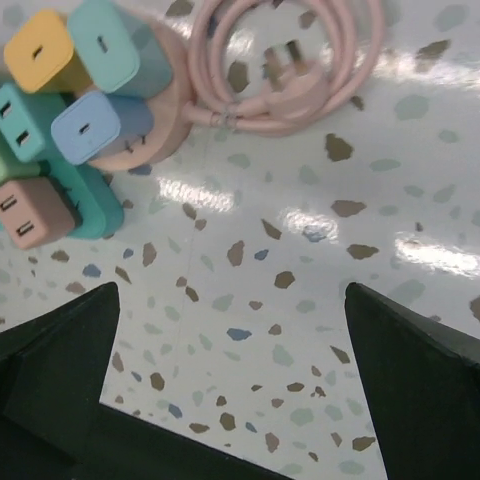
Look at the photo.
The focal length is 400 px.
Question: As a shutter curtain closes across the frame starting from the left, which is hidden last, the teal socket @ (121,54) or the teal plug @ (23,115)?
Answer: the teal socket

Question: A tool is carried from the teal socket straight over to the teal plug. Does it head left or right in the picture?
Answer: left

